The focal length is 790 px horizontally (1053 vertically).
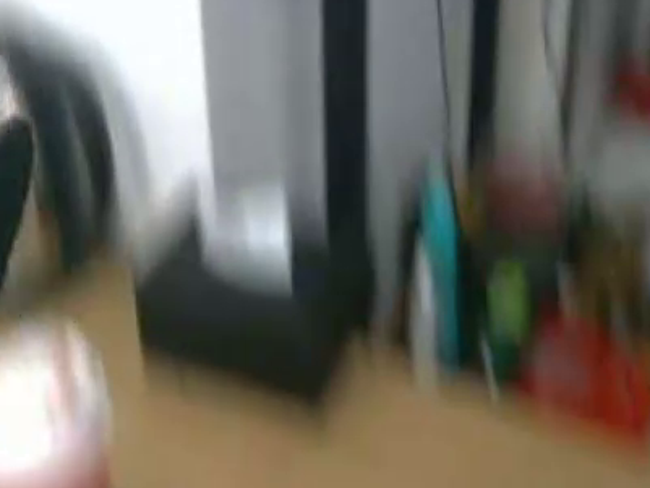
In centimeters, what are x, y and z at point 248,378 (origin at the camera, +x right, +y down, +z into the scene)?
(-7.4, 9.5, 76.8)

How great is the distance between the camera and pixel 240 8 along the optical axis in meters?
0.82

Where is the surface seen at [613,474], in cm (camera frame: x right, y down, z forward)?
(25.0, 14.9, 71.4)

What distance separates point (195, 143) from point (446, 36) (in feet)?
1.74

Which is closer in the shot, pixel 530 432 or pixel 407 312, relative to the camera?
pixel 530 432

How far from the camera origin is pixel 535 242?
47.93 inches

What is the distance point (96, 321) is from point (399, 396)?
336mm

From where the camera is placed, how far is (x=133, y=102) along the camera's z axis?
33.94 inches

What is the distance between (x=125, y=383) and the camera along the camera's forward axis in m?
0.80

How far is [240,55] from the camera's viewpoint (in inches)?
33.05

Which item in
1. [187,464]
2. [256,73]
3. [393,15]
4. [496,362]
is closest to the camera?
[187,464]

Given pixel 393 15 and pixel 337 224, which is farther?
pixel 393 15

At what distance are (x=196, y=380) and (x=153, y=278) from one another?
0.09 meters

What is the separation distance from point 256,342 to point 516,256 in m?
0.58

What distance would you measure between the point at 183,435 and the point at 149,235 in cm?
23.9

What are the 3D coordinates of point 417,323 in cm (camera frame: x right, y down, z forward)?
(12.3, 7.8, 109.1)

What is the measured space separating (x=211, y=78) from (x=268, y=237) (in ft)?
0.48

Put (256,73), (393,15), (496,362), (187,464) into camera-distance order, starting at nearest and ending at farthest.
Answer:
(187,464)
(256,73)
(393,15)
(496,362)

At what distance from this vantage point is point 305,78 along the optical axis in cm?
94.7

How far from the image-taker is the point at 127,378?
80.5 cm

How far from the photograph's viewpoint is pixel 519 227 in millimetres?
1232

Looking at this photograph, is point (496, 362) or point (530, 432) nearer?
point (530, 432)

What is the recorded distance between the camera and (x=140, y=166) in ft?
2.94
